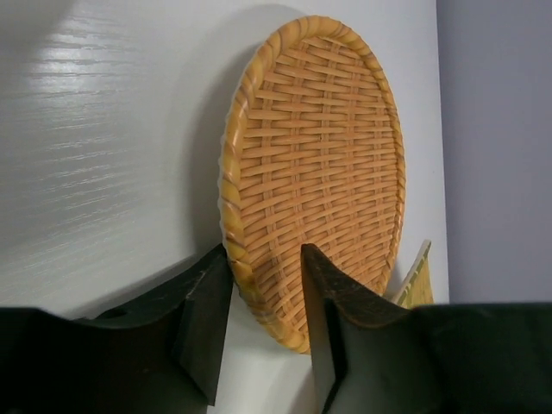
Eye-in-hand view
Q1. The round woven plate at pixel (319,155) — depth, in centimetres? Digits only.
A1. 18.7

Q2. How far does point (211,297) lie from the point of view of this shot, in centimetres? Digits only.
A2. 10.5

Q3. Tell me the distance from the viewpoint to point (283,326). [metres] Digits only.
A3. 0.147

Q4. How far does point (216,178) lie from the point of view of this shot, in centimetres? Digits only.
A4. 14.4

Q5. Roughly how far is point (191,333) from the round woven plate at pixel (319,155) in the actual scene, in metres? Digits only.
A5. 0.130

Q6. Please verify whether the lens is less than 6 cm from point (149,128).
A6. Nope.

